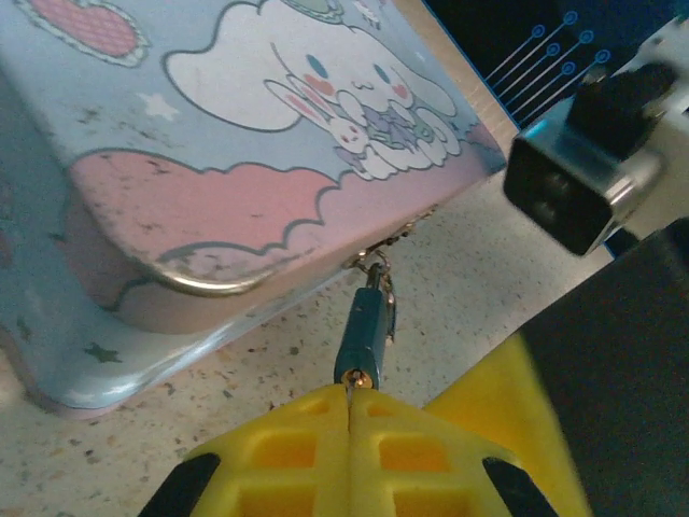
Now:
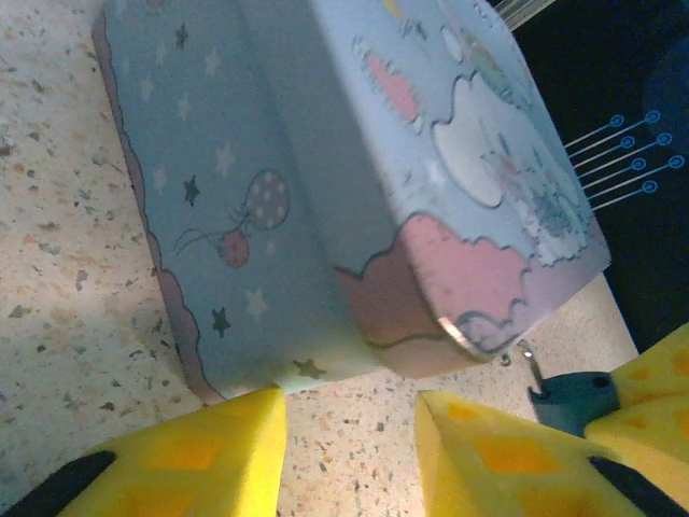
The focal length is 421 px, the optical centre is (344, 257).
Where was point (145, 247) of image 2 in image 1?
out of view
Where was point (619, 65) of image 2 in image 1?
out of view
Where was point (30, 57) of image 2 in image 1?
out of view
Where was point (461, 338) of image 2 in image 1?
moved
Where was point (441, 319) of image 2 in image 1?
moved
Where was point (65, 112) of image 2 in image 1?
out of view
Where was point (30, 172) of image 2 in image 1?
out of view
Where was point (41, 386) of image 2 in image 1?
out of view
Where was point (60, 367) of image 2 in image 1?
out of view
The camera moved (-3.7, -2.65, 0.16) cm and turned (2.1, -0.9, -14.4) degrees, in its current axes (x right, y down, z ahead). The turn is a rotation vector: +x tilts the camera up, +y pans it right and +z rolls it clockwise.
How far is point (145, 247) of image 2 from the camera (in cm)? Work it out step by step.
Match in image 1: out of view, so can't triangulate
Estimated depth ≈ 11.0 cm
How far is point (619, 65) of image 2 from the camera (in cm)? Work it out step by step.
Match in image 1: out of view, so can't triangulate
Estimated depth ≈ 61.8 cm
